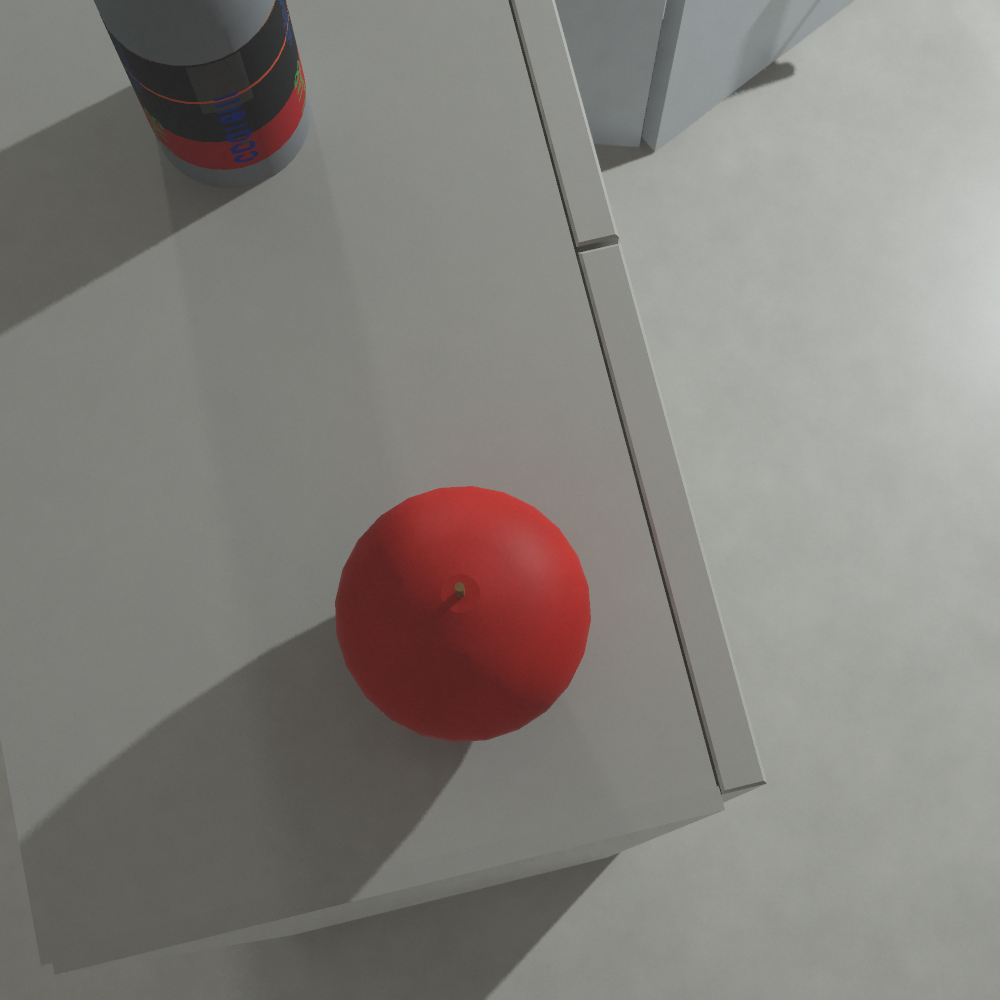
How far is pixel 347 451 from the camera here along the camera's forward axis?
55.2 cm

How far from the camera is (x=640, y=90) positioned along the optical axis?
1144mm

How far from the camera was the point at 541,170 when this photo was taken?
0.572m

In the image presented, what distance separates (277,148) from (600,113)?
2.153 feet

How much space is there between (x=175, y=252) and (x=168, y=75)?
3.27 inches

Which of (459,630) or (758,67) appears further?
(758,67)

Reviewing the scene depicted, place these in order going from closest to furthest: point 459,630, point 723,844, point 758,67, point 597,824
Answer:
point 459,630
point 597,824
point 723,844
point 758,67

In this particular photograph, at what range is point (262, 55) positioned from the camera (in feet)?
1.646

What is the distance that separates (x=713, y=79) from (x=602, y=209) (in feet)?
2.125

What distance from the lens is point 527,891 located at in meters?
1.119

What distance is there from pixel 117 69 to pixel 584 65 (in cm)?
57.9

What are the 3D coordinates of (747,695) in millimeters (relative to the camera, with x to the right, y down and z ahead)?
(160, 126, 1146)

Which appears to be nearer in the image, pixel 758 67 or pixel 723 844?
pixel 723 844

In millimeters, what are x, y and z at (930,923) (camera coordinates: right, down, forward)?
(270, 265, 1114)

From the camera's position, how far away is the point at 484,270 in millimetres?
565

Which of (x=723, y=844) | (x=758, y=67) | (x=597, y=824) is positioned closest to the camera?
(x=597, y=824)

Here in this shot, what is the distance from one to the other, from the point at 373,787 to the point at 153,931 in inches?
2.99

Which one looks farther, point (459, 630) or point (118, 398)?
point (118, 398)

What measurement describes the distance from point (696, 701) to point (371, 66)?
230 millimetres

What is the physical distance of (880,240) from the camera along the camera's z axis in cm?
121.4

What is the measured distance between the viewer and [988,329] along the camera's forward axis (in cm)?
120.0

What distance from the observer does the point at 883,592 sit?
3.808 feet

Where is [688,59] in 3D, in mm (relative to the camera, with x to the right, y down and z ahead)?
(118, -275, 1110)
